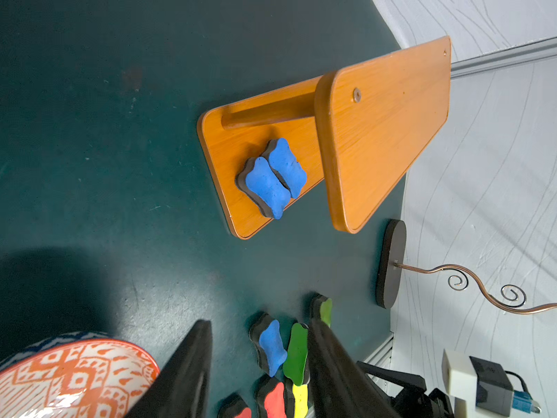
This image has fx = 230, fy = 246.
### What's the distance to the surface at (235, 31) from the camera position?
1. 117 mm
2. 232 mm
2. 232 mm

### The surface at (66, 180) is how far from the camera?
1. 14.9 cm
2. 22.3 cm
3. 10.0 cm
1. 14.9 cm

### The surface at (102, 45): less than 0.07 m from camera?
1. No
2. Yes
1. No

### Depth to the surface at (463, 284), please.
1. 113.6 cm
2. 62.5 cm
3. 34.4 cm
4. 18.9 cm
2. 62.5 cm

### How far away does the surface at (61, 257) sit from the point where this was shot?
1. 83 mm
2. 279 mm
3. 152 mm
3. 152 mm

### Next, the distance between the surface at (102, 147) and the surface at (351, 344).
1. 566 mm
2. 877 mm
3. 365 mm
1. 566 mm

